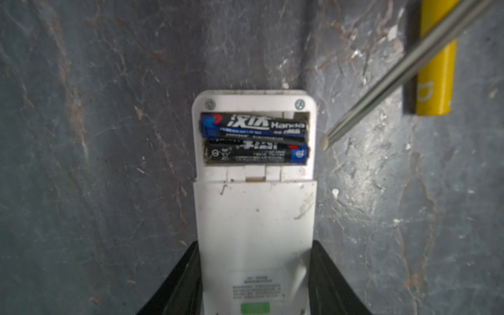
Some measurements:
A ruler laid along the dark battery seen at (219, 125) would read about 4 centimetres.
